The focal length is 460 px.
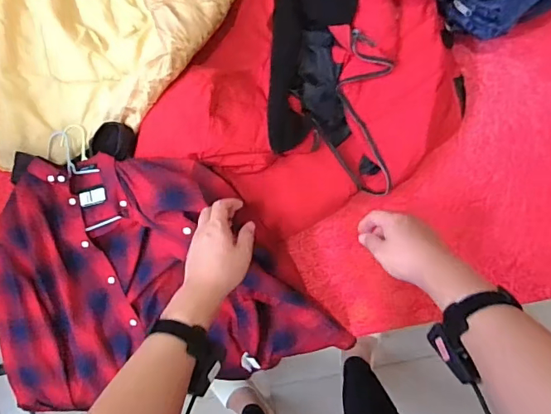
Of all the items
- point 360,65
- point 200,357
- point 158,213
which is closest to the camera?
point 200,357

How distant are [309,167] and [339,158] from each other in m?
0.055

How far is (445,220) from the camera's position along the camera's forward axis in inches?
34.68

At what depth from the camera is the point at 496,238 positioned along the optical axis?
889 millimetres

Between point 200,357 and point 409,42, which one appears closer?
point 200,357

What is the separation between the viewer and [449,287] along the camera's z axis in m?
0.541

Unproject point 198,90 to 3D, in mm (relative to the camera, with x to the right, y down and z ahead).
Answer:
(-131, -192, 766)

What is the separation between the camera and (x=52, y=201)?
2.728 feet

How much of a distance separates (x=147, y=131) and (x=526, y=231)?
70.4 cm

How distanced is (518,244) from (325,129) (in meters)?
0.399

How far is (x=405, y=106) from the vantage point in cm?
82.9

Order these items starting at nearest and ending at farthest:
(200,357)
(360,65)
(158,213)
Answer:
(200,357), (158,213), (360,65)

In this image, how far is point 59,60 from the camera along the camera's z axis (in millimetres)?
882

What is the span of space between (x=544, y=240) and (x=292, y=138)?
0.491m

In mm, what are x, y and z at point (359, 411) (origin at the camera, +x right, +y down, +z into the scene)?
(181, 455, 1042)

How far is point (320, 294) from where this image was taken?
2.932ft

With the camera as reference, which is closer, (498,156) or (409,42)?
(409,42)

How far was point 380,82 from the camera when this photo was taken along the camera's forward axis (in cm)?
83.1

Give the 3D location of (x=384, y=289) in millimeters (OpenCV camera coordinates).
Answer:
(198, 155, 889)

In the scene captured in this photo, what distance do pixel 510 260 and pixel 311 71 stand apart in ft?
1.616

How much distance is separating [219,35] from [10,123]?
458 mm

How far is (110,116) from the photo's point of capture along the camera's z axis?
84.8 cm

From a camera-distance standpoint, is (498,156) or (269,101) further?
(498,156)
